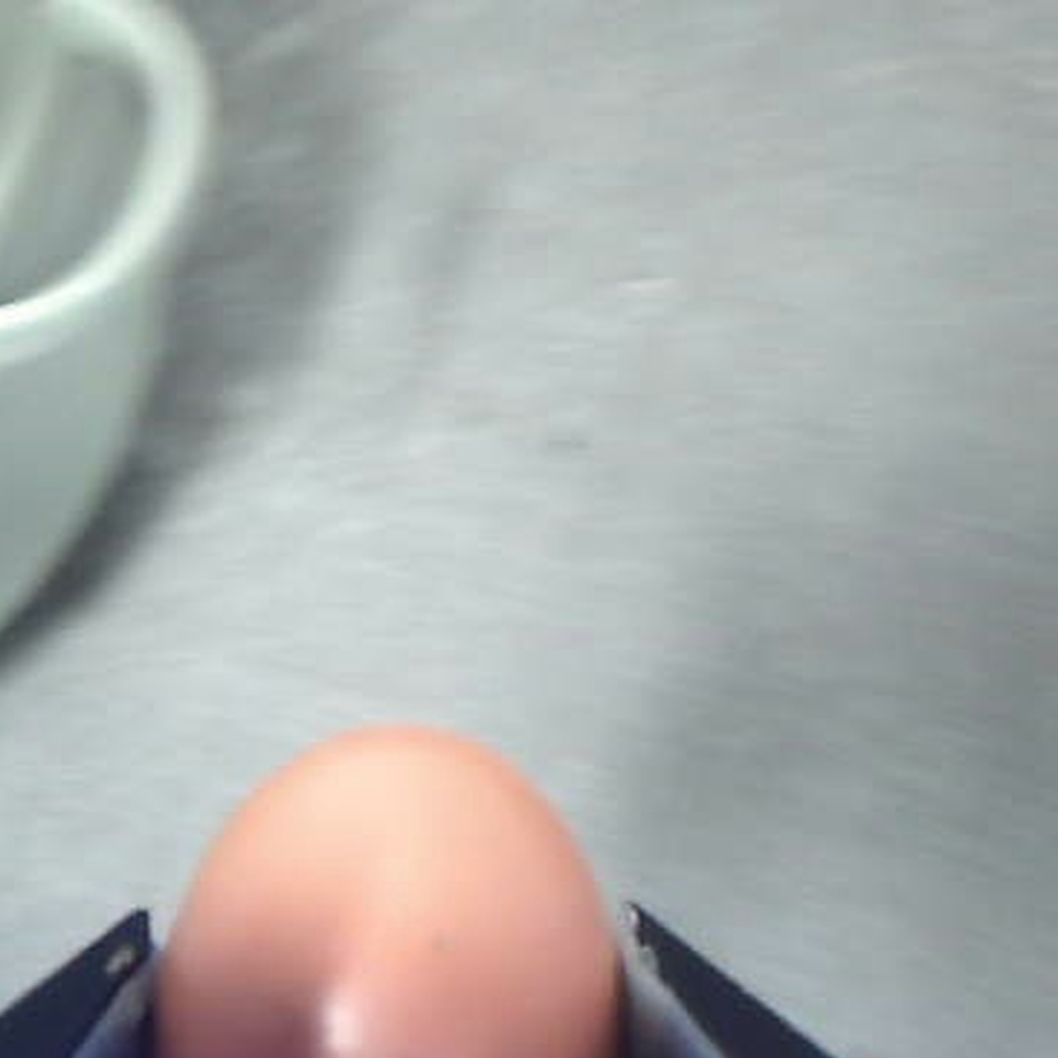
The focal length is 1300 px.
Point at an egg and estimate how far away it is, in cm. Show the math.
Location: (392, 963)
Edge pixels: (155, 1034), (618, 1034)
Span in pixels = 618 - 155 = 463 px
Physical span: about 4.2 cm
Distance from the camera = focal length * physical span / span in pixels = 1300 * 4.2 / 463 = 11.8 cm
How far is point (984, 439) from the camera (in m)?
0.32
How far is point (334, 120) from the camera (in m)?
0.36
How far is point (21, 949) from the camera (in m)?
0.31
